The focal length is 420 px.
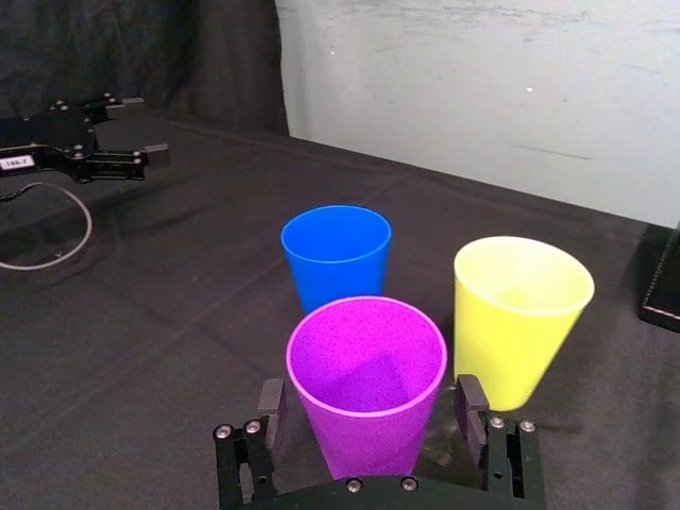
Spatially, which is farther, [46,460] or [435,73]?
[435,73]

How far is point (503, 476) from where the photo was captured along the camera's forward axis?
0.14m

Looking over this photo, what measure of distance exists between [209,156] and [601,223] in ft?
1.60

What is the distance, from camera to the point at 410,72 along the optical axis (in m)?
0.75

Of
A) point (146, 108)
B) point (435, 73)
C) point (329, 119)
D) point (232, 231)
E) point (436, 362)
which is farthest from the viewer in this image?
point (329, 119)

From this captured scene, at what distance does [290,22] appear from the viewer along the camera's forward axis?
87.9cm

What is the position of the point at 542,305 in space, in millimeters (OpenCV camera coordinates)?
(109, 24, 229)

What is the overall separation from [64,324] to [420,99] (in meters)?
0.67

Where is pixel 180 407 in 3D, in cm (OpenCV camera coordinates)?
(-9.7, 8.6, 24.5)

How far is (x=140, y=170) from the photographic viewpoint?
0.35 metres

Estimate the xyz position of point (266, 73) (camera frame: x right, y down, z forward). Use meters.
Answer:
(-0.157, -0.380, 0.841)

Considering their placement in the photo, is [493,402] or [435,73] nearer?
[493,402]

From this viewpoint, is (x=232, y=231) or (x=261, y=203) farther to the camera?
(x=261, y=203)

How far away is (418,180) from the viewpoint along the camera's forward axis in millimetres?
485

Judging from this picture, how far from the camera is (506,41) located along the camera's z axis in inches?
24.58

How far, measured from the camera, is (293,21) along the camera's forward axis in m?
0.87

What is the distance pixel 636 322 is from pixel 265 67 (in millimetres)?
788

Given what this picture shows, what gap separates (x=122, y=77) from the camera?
754mm

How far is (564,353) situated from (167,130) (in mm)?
674

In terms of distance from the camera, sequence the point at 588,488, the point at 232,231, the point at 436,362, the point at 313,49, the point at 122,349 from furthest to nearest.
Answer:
the point at 313,49, the point at 232,231, the point at 122,349, the point at 588,488, the point at 436,362

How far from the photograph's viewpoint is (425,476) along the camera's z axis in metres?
0.20

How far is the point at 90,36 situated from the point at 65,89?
0.10m

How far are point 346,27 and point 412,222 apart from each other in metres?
0.57
